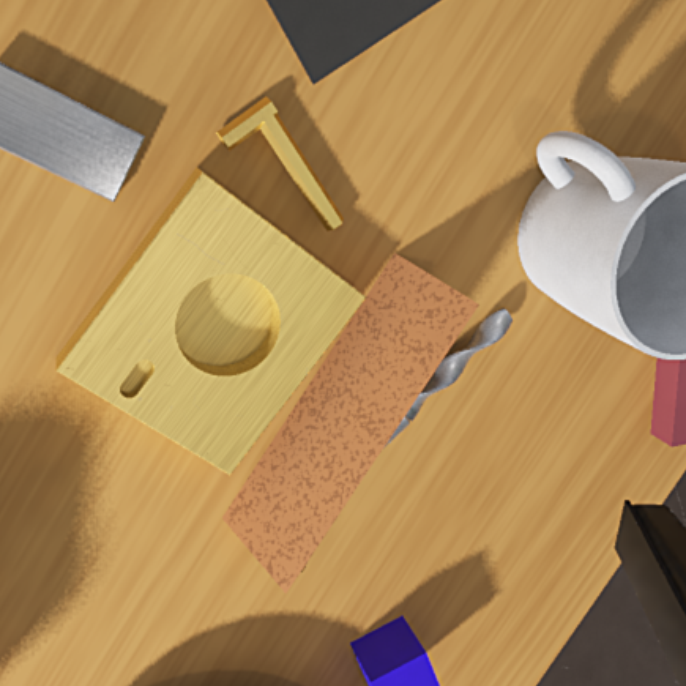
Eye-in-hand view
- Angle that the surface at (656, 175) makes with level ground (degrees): 90
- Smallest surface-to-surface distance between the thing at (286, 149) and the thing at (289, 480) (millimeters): 31
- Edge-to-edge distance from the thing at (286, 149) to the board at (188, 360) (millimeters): 12
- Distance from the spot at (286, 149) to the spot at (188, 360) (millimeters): 95
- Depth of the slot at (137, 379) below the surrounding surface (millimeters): 7
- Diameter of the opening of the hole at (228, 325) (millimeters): 44
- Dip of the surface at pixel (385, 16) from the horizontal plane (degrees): 0
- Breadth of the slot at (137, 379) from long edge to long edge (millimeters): 8
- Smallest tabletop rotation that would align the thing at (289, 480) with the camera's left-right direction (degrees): 55
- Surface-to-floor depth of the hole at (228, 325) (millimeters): 13
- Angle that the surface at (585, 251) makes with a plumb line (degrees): 1
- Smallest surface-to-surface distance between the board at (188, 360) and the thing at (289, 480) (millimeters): 7
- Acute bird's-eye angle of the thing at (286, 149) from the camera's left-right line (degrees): 57
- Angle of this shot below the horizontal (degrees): 64
